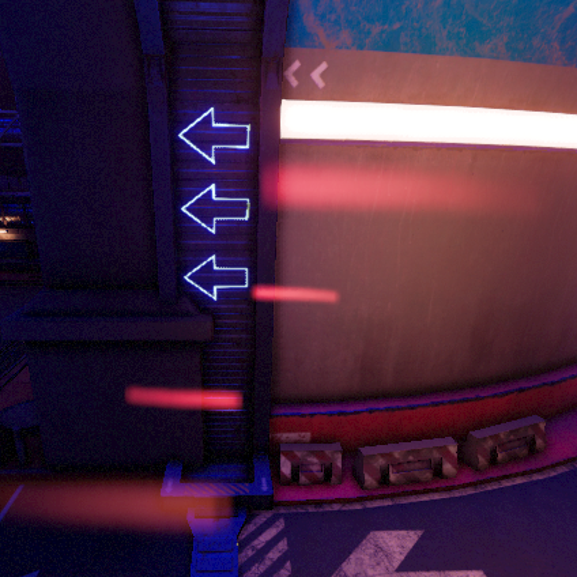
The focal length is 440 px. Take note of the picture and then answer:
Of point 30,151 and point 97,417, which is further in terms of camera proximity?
point 97,417

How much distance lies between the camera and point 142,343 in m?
9.35

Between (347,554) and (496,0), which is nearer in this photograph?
(347,554)

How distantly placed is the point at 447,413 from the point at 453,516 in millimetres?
3034

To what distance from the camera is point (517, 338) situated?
13.2 m

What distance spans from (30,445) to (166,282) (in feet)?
20.4

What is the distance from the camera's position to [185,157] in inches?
353

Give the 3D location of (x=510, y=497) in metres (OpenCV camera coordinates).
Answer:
(5.23, 5.00, 10.34)

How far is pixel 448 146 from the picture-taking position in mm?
10679

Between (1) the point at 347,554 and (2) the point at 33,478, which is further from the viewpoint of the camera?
(2) the point at 33,478

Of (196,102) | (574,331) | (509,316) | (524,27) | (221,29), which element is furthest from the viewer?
(574,331)

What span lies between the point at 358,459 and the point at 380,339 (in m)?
3.09

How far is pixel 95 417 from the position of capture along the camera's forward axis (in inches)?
378

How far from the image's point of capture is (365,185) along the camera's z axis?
34.1 feet

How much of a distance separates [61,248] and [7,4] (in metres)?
4.20

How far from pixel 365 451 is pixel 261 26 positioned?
29.0ft

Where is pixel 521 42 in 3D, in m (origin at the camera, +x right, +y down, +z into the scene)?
(4.54, -4.75, 9.75)

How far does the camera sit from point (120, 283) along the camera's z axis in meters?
9.41

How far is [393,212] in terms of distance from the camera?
35.2 ft

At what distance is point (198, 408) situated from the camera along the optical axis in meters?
9.88

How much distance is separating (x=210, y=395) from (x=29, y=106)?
7.07 metres

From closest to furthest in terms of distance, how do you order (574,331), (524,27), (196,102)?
(196,102), (524,27), (574,331)

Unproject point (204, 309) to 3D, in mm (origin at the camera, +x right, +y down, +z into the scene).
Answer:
(-1927, 519, 9735)
